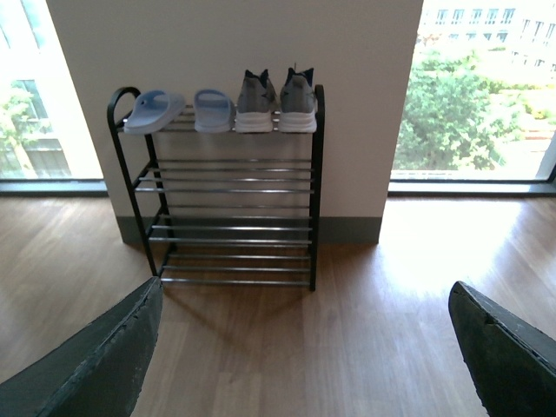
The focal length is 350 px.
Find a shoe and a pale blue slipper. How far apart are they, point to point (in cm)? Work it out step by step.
Shoe: at (298, 102), depth ≈ 74.1 cm
Pale blue slipper: at (157, 108), depth ≈ 78.8 cm
Offset across the image ≈ 31.9 cm
Depth offset = 78.8 - 74.1 = 4.7 cm
Distance = sqrt(offset across the image^2 + depth offset^2) = sqrt(31.9^2 + 4.7^2) = 32.2 cm
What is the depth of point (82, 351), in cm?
6.8
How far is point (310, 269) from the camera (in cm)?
103.5
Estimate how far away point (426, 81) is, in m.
1.370
